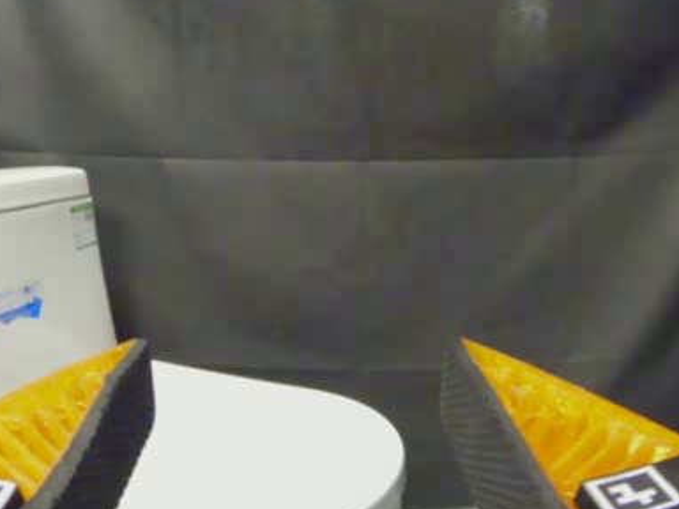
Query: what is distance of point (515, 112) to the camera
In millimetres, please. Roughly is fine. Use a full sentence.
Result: The z-distance from the camera to point (515, 112) is 746 mm.
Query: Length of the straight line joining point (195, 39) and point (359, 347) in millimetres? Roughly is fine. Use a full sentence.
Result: A straight line from point (195, 39) to point (359, 347) would be 575 mm long.
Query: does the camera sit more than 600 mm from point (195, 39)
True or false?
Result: true
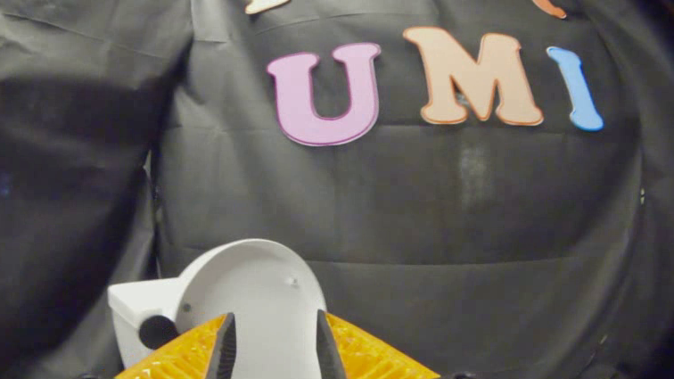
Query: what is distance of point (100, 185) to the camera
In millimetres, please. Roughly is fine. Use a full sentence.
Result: The z-distance from the camera to point (100, 185) is 488 mm.
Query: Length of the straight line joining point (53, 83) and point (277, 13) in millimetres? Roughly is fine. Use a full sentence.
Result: A straight line from point (53, 83) to point (277, 13) would be 672 mm long.
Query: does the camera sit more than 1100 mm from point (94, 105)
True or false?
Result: false
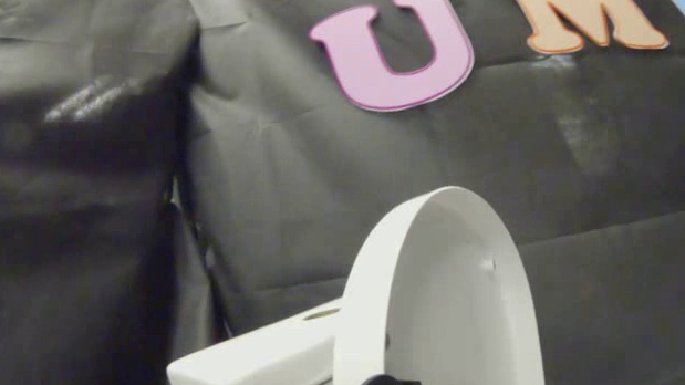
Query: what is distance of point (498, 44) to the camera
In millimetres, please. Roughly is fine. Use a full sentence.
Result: The z-distance from the camera to point (498, 44) is 565 mm.
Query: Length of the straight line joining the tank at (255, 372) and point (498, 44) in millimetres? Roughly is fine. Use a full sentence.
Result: A straight line from the tank at (255, 372) to point (498, 44) would be 662 mm long.
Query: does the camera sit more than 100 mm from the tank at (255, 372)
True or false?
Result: true
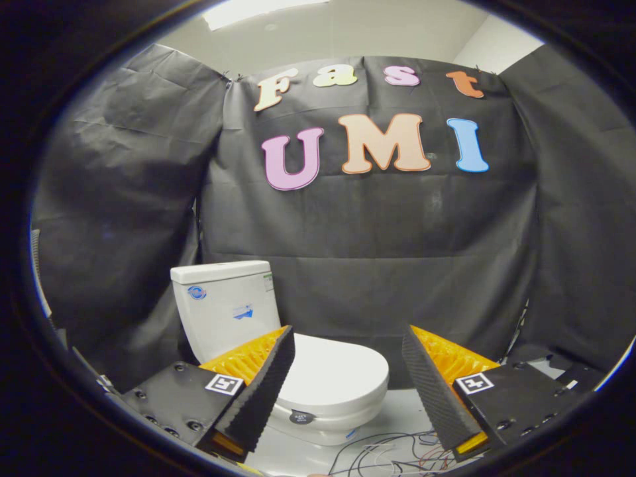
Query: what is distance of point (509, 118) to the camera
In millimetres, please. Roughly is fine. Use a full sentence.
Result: The z-distance from the camera to point (509, 118) is 533 mm.
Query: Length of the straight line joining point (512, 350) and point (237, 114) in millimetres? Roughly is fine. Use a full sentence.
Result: A straight line from point (512, 350) to point (237, 114) would be 1955 mm long.
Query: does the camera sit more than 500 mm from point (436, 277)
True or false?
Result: true
